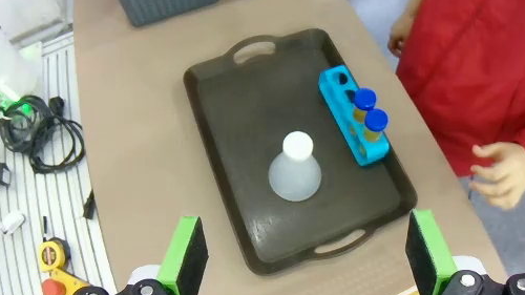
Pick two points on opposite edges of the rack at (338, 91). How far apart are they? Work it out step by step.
Actual size ≈ 17.4 cm
Edges: (330, 68), (376, 160)
Apparent size = √((376 - 330)² + (160 - 68)²) = 103 px
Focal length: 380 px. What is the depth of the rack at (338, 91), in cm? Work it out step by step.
Depth = focal length · actual size / apparent size = 380 · 17.4 / 103 = 64.2 cm
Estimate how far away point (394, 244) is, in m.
0.571
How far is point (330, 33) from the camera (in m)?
0.760
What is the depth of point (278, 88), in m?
0.689
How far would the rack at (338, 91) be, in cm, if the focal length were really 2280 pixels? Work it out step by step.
Depth = focal length · actual size / apparent size = 2280 · 17.4 / 103 = 385.2 cm
